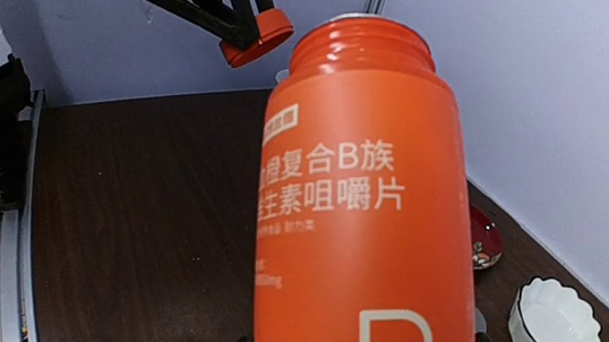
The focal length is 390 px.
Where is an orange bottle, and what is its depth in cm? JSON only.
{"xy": [366, 304], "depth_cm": 6.4}
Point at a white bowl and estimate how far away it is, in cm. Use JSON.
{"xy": [554, 327], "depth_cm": 43.3}
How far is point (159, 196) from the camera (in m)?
0.456
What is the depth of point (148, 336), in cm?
30.0
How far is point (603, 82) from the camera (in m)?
0.520
